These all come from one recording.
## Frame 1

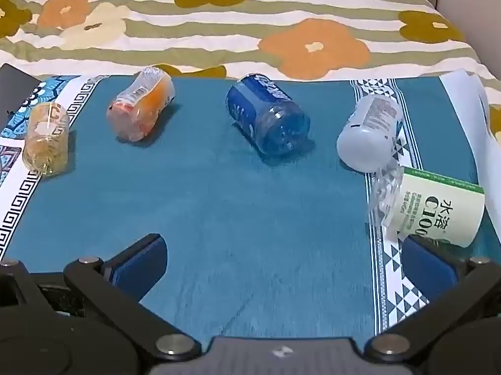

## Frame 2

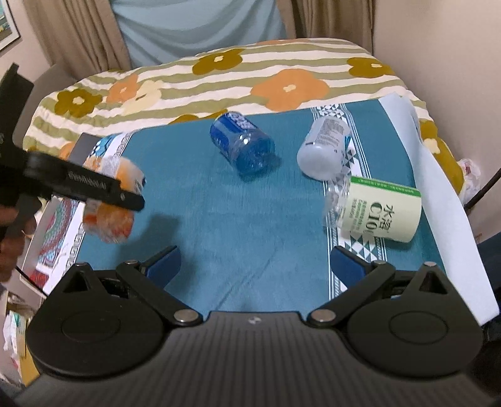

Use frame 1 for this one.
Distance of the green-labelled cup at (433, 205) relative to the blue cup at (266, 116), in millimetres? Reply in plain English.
About 182 mm, straight-line.
